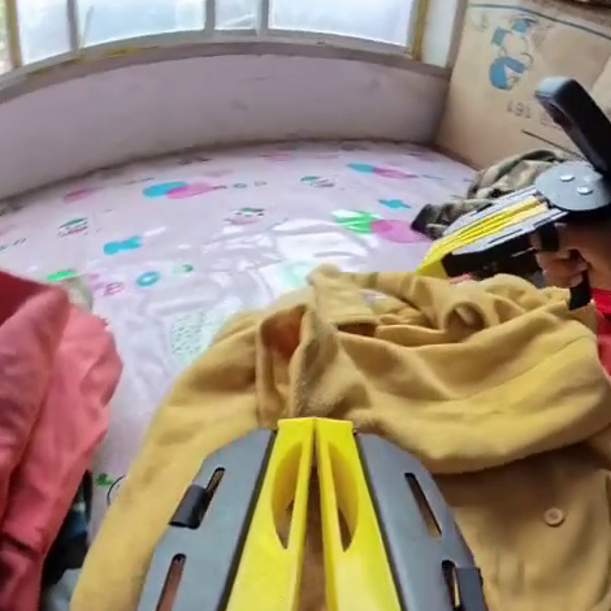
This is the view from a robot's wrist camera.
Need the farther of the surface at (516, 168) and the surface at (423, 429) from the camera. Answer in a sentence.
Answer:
It's the surface at (516, 168).
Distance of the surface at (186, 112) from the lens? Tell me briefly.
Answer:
Close to 137.9 centimeters.
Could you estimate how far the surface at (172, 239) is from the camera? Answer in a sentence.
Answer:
I'd say 74.5 centimeters.
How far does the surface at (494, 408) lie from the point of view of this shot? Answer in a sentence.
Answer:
It's about 32.2 centimeters away.
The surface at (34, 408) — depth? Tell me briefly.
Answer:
About 21.2 centimeters from the camera.
